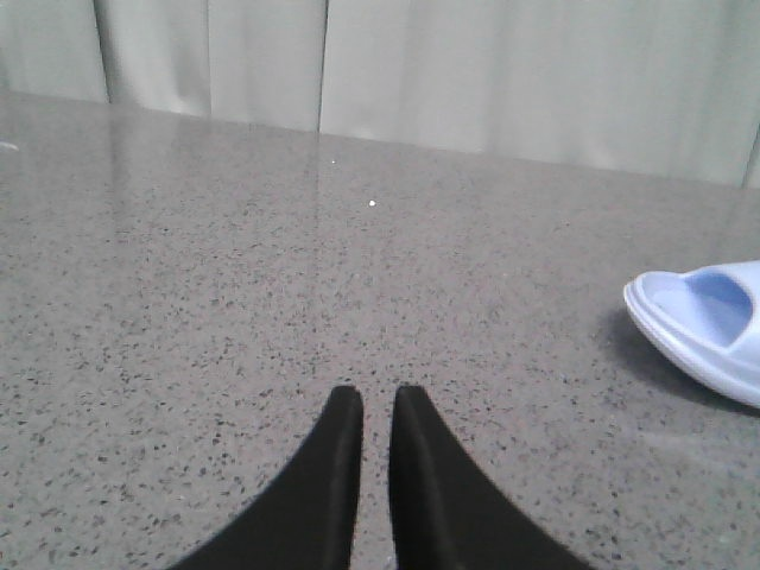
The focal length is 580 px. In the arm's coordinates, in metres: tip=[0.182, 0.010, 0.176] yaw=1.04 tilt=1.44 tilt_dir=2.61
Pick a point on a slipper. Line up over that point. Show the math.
Slipper: at (701, 315)
Where the gripper would land: below the image
Offset right in the image ~ 0.171 m
Offset up in the image ~ 0.163 m
Image right, in the arm's axes = (cos(yaw), sin(yaw)) = (cos(1.04), sin(1.04)) = (0.506, 0.862)
Image up, in the arm's axes = (-sin(yaw), cos(yaw)) = (-0.862, 0.506)
Move = offset right * image right + offset up * image up = 0.171 * (0.506, 0.862) + 0.163 * (-0.862, 0.506) = (-0.054, 0.230) m
Goal = tip + move = (0.182, 0.010) + (-0.054, 0.230) = (0.128, 0.240) m
Distance to move = sqrt((-0.054)**2 + 0.230**2) = 0.236 m
Lined up before the move (within 0.02 m)? 0.236 >= 0.02, so no
